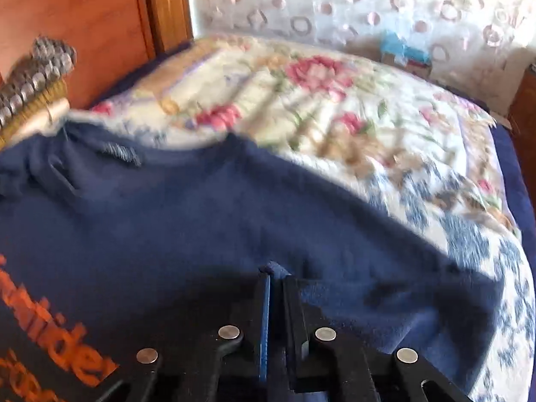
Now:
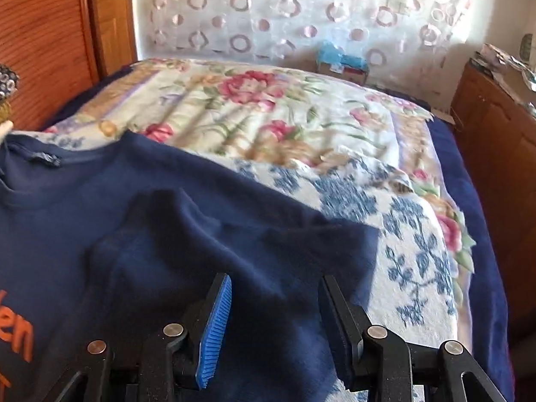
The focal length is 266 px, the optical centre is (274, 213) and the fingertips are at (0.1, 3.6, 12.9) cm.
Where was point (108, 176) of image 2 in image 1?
[212, 187]
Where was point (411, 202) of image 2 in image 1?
[512, 244]
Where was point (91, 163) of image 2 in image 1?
[185, 168]
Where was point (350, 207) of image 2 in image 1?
[470, 249]
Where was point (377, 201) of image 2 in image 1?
[490, 244]
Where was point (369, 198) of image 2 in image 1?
[484, 240]
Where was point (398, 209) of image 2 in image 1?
[504, 254]
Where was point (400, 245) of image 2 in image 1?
[504, 291]
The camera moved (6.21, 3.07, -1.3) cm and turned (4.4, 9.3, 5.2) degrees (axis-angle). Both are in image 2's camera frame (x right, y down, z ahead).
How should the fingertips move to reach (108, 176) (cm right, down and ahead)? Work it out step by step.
Same point in image 1: (212, 187)
Lens distortion: too large to triangulate
Depth by eye ≈ 17.7 cm
Right of the camera ≈ -13.0 cm
Down from the camera ≈ -2.9 cm
Offset = (right, down, depth) − fingertips = (-13.0, -2.9, 17.7) − (0.1, 3.6, 12.9) = (-13.1, -6.5, 4.8) cm
Would closing now pinch that exact spot? no
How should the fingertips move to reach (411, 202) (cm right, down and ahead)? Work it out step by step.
Same point in image 1: (512, 244)
Lens distortion: too large to triangulate
Depth by eye ≈ 19.1 cm
Right of the camera ≈ 11.0 cm
Down from the camera ≈ -0.9 cm
Offset = (right, down, depth) − fingertips = (11.0, -0.9, 19.1) − (0.1, 3.6, 12.9) = (10.9, -4.5, 6.2) cm
Would closing now pinch that exact spot? no
